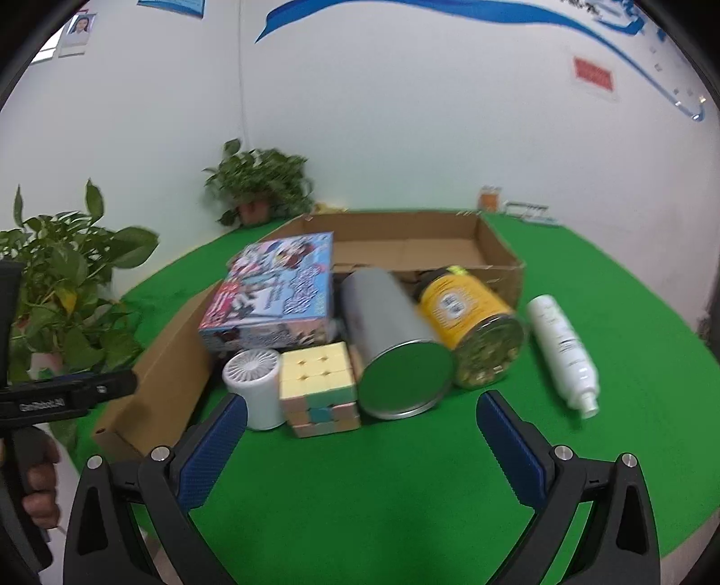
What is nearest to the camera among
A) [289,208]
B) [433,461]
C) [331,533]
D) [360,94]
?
[331,533]

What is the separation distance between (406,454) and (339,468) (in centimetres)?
5.6

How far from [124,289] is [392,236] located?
83.2 centimetres

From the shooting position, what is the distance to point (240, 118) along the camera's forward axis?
910mm

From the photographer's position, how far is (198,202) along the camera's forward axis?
3.000 feet

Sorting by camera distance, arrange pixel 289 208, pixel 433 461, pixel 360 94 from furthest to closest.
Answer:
pixel 289 208 → pixel 360 94 → pixel 433 461

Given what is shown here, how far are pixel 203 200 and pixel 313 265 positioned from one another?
0.959 metres

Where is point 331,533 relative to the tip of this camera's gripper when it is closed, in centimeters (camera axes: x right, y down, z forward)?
(-2.2, 12.0, 2.5)

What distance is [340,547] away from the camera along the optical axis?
0.476 feet

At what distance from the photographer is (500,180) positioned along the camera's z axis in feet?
2.877

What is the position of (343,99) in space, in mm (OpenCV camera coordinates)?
(-68, -818, 831)

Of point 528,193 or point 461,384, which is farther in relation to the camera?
point 528,193

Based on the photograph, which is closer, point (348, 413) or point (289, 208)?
point (348, 413)

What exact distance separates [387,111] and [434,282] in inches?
35.88

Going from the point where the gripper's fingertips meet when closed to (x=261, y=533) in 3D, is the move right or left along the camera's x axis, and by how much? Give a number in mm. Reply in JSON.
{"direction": "left", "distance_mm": 76}

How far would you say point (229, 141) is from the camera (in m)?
0.959

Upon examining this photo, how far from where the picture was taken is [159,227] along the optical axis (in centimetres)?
76.0

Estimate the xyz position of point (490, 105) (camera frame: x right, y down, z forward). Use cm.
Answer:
(47.7, -77.1, 73.5)

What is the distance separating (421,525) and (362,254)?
479mm

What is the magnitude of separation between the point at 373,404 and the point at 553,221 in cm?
107.8

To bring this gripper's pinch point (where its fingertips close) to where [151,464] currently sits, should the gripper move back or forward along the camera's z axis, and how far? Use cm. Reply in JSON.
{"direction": "back", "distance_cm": 7.4}

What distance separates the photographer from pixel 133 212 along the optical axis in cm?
63.5

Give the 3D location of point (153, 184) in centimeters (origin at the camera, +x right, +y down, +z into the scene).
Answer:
(-71.1, -44.6, 68.5)

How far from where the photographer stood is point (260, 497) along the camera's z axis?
0.586 feet

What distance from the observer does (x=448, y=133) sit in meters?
0.834

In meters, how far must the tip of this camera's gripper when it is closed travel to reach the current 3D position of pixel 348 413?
0.098

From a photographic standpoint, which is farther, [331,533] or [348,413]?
[348,413]
